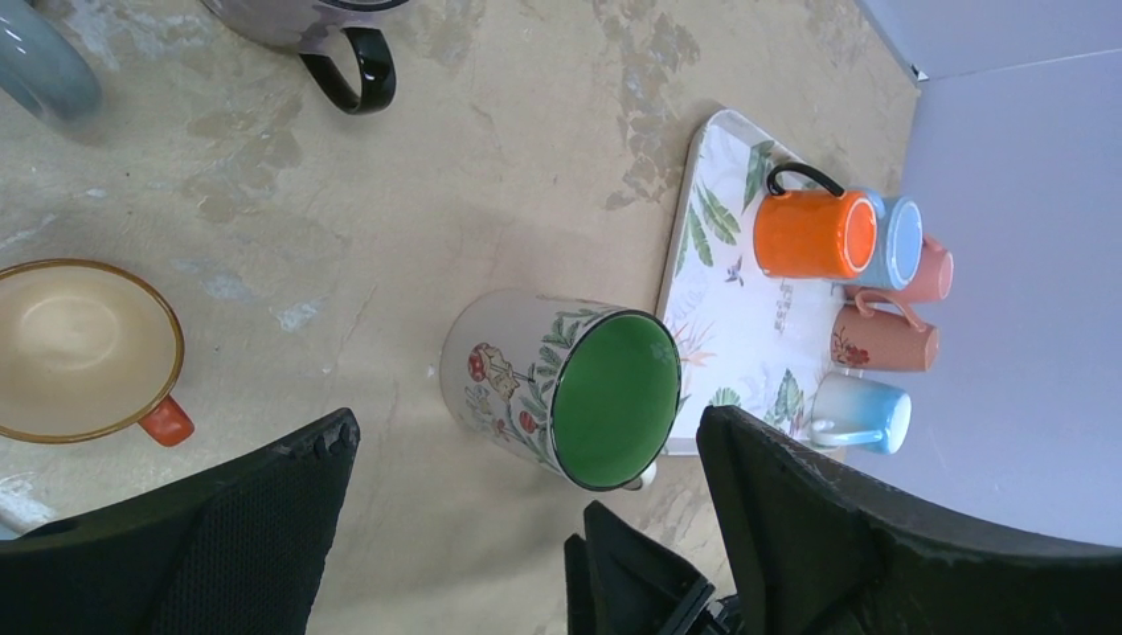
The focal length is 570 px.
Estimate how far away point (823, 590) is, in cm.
9.0
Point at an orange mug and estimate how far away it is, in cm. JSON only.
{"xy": [815, 225], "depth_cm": 51.8}
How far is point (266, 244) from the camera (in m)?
0.281
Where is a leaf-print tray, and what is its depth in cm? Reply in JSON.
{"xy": [749, 320], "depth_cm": 57.7}
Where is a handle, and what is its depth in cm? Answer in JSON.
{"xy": [372, 99], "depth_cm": 23.5}
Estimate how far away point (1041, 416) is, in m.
0.706
